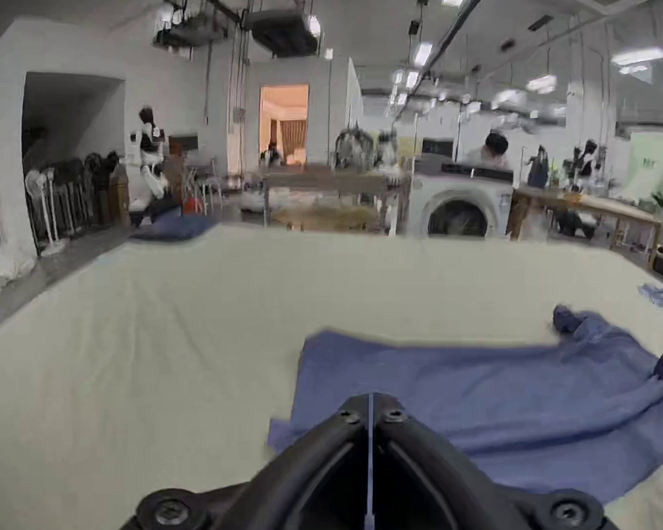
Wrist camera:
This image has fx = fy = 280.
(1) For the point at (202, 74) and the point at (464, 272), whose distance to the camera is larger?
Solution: Between the point at (202, 74) and the point at (464, 272), the one lying at greater depth is the point at (202, 74).
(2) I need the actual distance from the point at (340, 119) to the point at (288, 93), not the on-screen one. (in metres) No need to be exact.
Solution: The point at (340, 119) and the point at (288, 93) are 1.4 meters apart.
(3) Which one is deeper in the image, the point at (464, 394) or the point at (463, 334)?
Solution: Of the point at (463, 334) and the point at (464, 394), the one with the larger depth is the point at (463, 334).
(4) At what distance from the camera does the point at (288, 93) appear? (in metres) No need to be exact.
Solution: The depth of the point at (288, 93) is 5.8 meters.
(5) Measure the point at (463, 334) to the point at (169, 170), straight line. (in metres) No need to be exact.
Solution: From the point at (463, 334) to the point at (169, 170) it is 4.8 meters.
